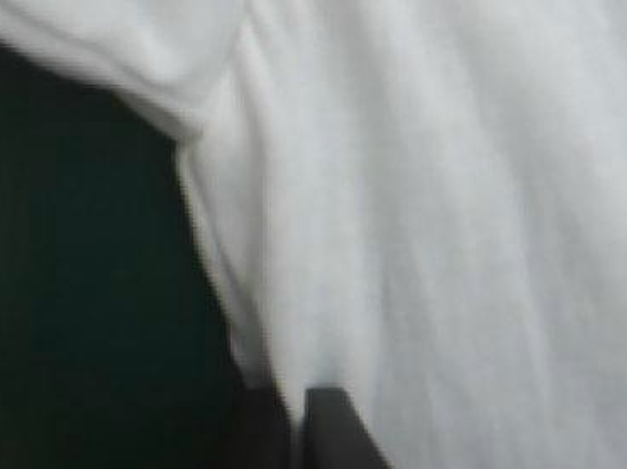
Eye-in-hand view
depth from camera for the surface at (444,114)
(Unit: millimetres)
113 mm

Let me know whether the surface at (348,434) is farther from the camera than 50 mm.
Yes

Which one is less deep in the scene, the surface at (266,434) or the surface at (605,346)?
The surface at (266,434)

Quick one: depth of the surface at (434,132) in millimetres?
113 mm

